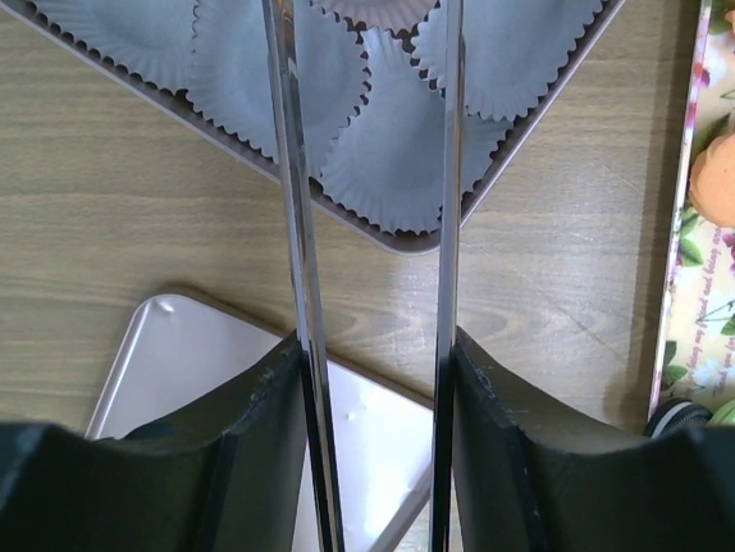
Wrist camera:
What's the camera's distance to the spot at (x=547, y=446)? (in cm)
It's about 6.0 cm away.

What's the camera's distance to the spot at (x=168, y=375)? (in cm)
It's about 27.1 cm away.

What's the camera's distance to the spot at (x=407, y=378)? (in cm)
It's about 26.7 cm away.

